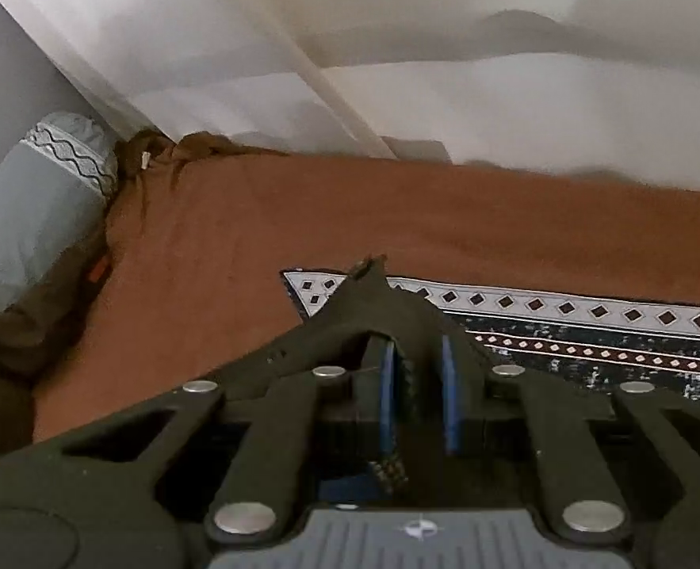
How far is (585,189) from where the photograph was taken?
409 millimetres

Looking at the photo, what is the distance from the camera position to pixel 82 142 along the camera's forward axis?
790 mm

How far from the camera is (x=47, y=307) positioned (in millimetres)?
632

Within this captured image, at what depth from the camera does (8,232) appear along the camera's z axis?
0.72 m

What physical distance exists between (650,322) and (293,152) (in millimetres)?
419

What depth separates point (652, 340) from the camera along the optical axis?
0.33m

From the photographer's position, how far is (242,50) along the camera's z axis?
0.50 metres

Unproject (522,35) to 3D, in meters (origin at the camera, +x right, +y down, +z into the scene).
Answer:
(0.104, -0.153, 0.328)

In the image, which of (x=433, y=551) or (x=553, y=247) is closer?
(x=433, y=551)

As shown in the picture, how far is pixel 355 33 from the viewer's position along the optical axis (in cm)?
41.2

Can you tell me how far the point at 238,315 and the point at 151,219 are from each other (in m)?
0.23

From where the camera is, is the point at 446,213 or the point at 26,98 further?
the point at 26,98

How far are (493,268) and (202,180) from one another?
0.40 m

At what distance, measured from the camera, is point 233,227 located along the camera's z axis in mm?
624

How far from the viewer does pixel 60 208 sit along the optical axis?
75.4 centimetres

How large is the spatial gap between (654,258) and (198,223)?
485 millimetres

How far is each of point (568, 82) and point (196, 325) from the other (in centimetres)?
41.1

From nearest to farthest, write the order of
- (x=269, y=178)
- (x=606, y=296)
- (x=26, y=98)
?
1. (x=606, y=296)
2. (x=269, y=178)
3. (x=26, y=98)

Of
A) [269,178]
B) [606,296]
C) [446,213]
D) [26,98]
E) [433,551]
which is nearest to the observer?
[433,551]

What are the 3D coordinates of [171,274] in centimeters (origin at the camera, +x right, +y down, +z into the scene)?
(-19.9, -0.8, 63.7)

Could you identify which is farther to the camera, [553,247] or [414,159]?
[414,159]

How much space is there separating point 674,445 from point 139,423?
75 mm

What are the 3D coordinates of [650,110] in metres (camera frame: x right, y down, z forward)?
(0.188, -0.107, 0.324)
